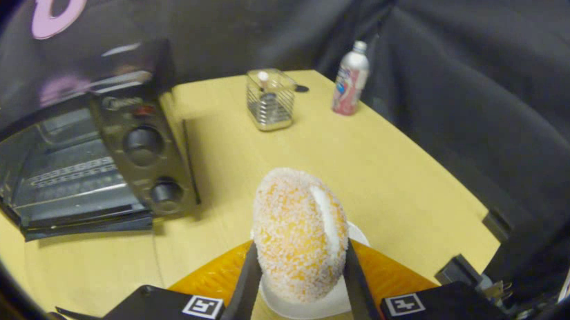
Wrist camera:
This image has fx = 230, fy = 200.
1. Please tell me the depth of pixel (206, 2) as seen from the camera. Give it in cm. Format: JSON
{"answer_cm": 42.9}
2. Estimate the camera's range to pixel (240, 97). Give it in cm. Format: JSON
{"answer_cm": 56.3}
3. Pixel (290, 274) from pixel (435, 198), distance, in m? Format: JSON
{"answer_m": 0.358}
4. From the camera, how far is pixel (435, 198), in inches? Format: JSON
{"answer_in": 13.3}
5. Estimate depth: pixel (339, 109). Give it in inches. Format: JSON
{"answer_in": 20.1}
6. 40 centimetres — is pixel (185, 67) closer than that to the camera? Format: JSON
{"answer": false}
